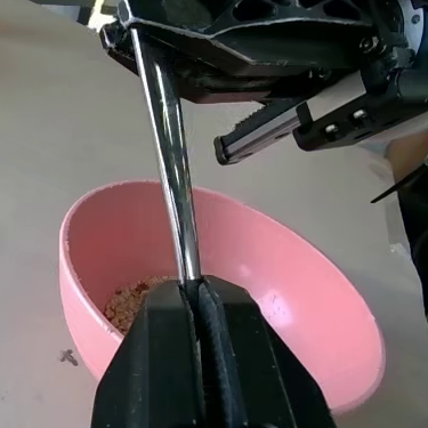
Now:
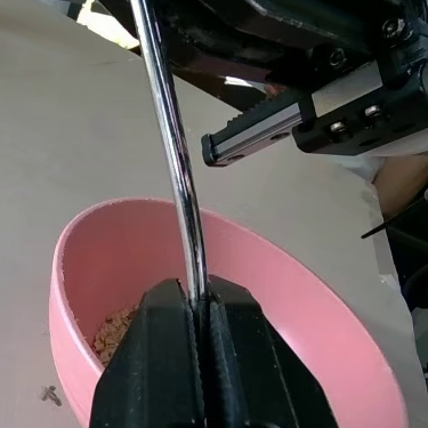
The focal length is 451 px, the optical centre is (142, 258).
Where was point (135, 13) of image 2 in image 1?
moved
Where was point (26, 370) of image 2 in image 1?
[46, 337]
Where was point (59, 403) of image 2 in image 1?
[76, 363]
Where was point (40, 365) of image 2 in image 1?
[58, 333]
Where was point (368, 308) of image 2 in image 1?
[375, 276]
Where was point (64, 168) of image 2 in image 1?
[75, 163]
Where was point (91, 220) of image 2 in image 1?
[94, 201]
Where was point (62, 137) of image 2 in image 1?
[72, 135]
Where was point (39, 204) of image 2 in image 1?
[53, 196]
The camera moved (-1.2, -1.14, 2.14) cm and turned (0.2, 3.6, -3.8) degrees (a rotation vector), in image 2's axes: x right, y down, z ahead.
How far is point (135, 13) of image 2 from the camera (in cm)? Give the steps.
In image 1: it moved, so can't triangulate
Estimated depth ~ 8.5 cm
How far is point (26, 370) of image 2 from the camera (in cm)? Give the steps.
In image 1: (46, 337)
Lens distortion: small
Corrected for the turn = (46, 337) rotated by (-0.2, -3.6, 3.8) degrees = (11, 332)
Disparity in y = 332 - 370 = -38 px
Pixels from centre = 332 - 258 = 74 px
Depth = (focal length * move down - pixels from centre * move ahead) / disparity = (451 * (-1.14) - 74 * 2.14) / (-38) = (-514.14 - 158.36) / (-38) = -672.5 / (-38) = 17.7 cm
